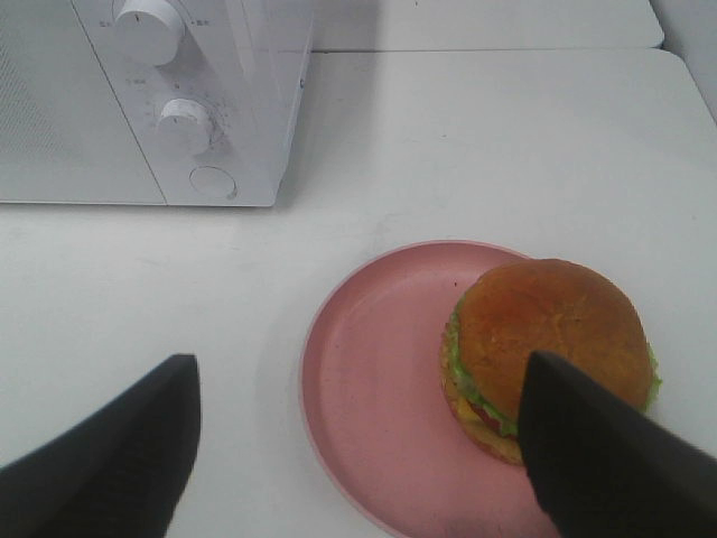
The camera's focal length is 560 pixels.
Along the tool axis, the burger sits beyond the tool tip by 14.8 cm.
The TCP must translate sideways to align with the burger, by 10.0 cm to the right.
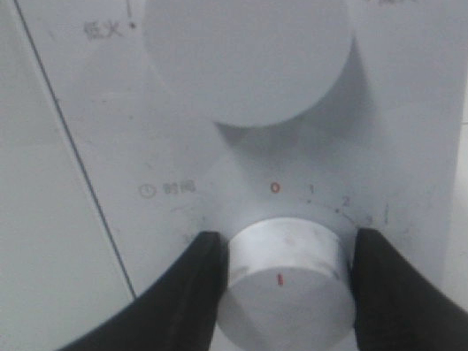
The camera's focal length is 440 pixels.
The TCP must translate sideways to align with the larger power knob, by 0.7 cm to the left.
